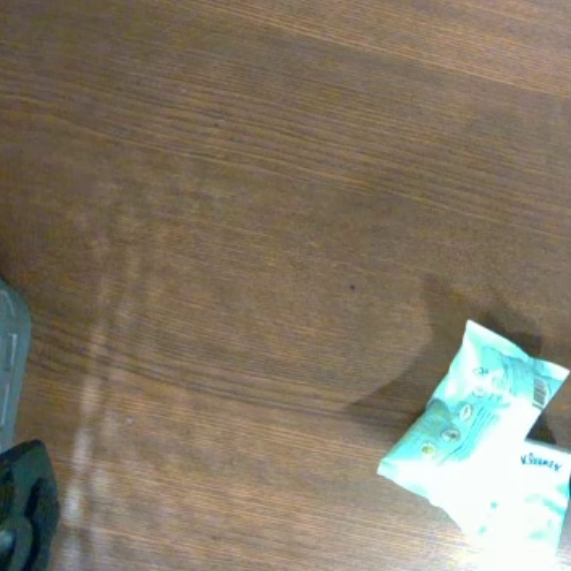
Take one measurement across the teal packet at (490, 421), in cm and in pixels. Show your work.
Actual size ≈ 11.5 cm
Edge pixels: (439, 505), (530, 358)
Apparent size = √((530 - 439)² + (505 - 358)²) = 173 px
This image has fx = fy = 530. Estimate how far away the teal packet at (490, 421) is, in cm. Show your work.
Depth = focal length × actual size / apparent size = 530 × 11.5 / 173 = 35.2 cm
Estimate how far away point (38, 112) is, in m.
0.374
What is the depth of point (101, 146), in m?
0.375
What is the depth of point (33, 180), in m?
0.371
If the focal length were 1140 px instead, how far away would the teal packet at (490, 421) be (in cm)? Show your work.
Depth = focal length × actual size / apparent size = 1140 × 11.5 / 173 = 75.8 cm
